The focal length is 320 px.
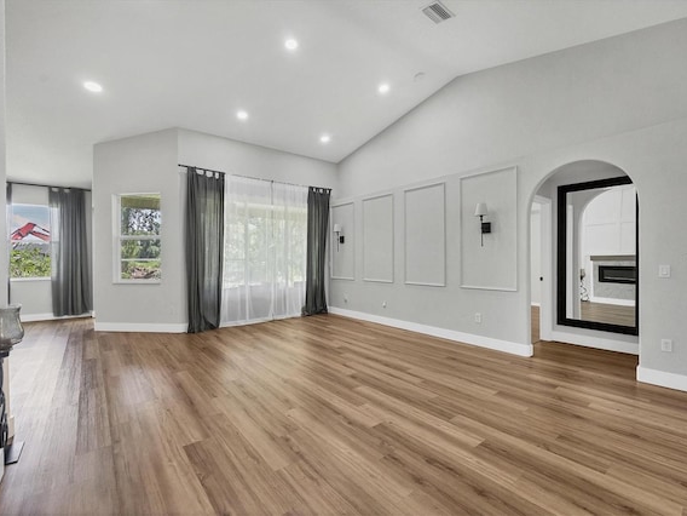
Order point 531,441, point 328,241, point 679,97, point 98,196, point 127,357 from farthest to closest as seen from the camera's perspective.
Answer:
point 328,241 > point 98,196 > point 127,357 > point 679,97 > point 531,441

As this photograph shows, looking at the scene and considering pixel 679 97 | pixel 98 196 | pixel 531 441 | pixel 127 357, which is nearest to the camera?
pixel 531 441

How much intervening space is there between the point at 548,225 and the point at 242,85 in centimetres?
474

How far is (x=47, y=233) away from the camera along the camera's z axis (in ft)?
22.5

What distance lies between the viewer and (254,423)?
7.70ft

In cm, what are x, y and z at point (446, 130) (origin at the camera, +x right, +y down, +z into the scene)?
(158, -194, 490)

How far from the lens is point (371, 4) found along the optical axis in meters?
3.34

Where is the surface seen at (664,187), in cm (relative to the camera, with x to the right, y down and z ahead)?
(304, -67, 306)

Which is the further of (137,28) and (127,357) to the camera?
(127,357)

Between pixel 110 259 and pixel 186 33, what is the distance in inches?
147

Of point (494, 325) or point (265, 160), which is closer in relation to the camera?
point (494, 325)

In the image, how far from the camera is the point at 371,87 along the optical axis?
15.5ft

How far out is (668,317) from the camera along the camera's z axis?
9.97 ft

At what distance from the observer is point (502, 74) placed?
14.0ft

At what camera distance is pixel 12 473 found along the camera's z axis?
5.94 ft

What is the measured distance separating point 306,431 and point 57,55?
4.33 metres

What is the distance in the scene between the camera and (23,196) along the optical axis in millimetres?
6652

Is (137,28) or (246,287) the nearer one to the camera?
(137,28)

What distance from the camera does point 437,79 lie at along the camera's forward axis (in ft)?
15.5

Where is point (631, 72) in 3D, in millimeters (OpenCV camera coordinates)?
(2987, -1922, 3341)

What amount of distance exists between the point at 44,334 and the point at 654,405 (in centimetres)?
804

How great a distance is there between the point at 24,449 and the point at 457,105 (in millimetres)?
5752

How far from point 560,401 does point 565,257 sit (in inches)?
103
